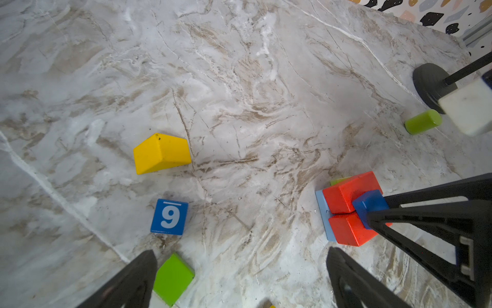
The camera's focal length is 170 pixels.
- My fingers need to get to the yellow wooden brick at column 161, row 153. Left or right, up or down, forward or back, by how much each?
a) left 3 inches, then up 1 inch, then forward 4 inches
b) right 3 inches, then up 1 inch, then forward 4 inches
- a
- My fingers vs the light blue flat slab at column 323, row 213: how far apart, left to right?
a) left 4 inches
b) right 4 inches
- b
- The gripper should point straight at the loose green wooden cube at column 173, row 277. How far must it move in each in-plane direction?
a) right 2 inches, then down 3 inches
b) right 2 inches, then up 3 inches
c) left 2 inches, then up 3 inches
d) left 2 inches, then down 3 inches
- d
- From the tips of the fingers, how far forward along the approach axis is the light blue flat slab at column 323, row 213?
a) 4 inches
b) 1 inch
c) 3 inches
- a
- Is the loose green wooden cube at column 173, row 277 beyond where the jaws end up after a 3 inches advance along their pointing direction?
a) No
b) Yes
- a
